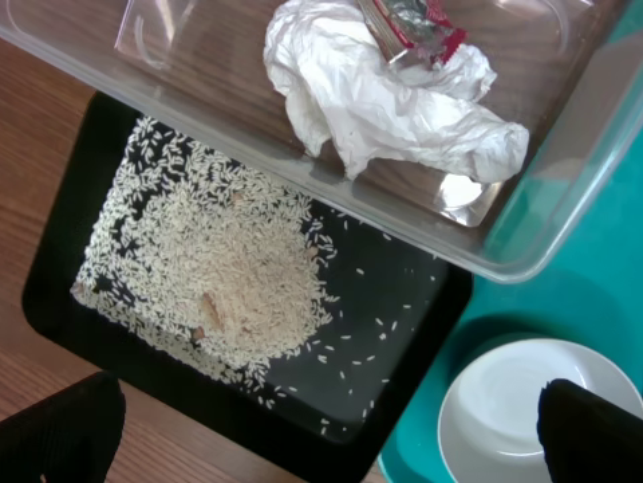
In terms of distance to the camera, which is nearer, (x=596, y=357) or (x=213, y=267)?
(x=596, y=357)

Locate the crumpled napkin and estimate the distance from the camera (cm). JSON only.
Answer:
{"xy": [373, 109], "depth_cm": 24.3}

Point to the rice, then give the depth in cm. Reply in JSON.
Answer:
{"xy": [239, 269], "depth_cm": 32.3}

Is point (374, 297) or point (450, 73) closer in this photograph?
point (450, 73)

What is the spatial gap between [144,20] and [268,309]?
0.733ft

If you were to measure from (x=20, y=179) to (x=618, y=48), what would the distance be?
0.42 m

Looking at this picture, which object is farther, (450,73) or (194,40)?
(194,40)

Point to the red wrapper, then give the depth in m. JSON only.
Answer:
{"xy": [413, 27], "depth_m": 0.232}

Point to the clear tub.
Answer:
(572, 173)

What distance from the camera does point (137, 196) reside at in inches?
12.93

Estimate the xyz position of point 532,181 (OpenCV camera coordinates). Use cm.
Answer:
(12.7, -3.6, 25.7)

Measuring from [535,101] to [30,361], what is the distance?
1.436 feet

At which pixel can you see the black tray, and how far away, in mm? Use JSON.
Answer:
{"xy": [52, 289], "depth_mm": 333}

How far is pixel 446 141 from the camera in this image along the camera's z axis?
9.52 inches

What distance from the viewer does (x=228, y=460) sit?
35.3 cm

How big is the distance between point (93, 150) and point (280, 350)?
0.19 meters

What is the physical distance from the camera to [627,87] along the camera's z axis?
0.606 ft

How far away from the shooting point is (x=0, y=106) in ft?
1.11

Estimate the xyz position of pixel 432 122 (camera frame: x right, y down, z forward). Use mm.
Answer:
(62, -66, 240)

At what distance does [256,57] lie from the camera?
0.986ft

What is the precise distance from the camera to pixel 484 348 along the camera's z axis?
298 millimetres

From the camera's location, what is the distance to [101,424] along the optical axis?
8.8 cm
